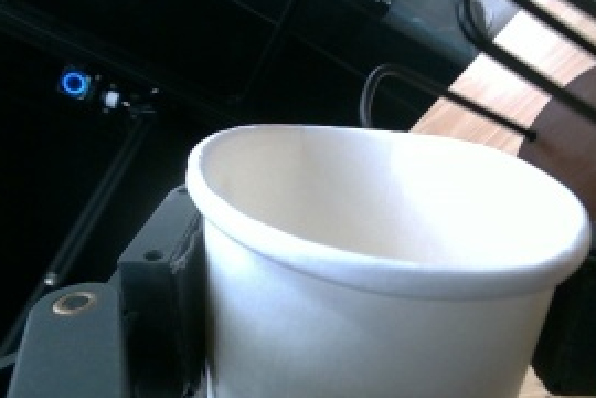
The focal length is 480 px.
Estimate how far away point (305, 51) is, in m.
1.342
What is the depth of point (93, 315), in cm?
6.4
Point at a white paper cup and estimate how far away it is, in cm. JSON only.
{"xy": [396, 239], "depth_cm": 12.7}
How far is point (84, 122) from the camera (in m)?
1.395
